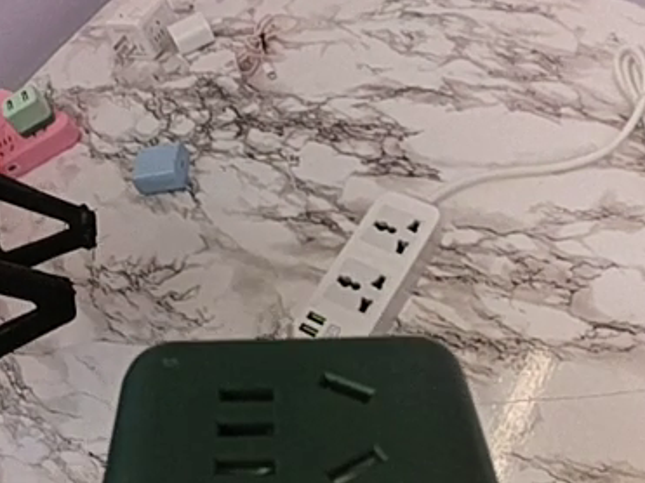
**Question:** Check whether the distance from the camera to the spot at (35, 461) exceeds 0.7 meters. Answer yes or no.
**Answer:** No

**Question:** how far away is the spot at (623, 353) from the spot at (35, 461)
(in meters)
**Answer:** 0.426

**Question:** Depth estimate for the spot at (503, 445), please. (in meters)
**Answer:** 0.342

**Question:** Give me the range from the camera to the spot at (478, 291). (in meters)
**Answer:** 0.406

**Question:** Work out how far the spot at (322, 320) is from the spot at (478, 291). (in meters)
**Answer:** 0.112

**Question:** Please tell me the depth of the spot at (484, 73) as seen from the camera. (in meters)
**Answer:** 0.530

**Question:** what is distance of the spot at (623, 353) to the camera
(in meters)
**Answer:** 0.359

